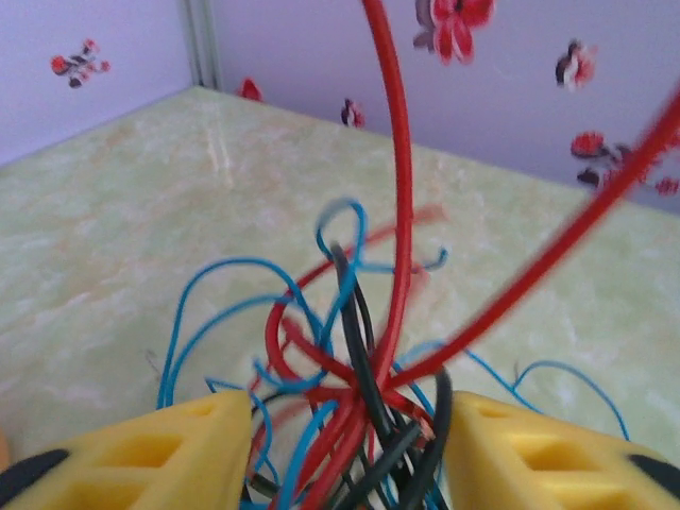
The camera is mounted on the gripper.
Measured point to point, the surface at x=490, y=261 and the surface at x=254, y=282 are 7.3 inches apart.
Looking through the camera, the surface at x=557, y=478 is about 2.3 inches away.
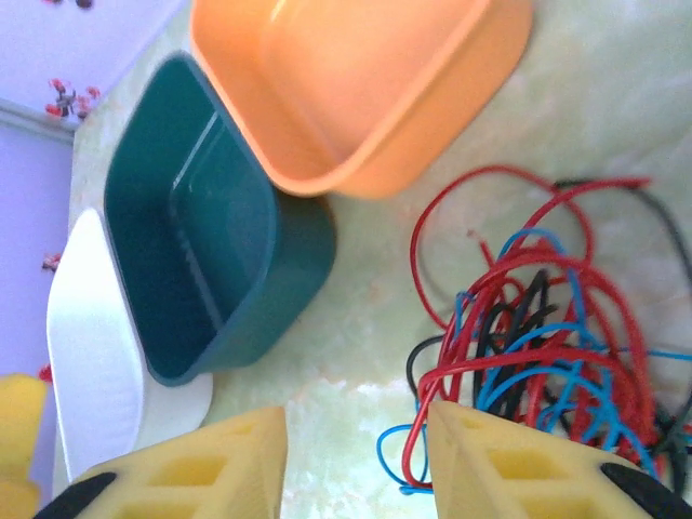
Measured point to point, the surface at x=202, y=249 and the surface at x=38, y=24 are 16.7 inches apart.
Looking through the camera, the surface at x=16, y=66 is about 23.3 inches away.
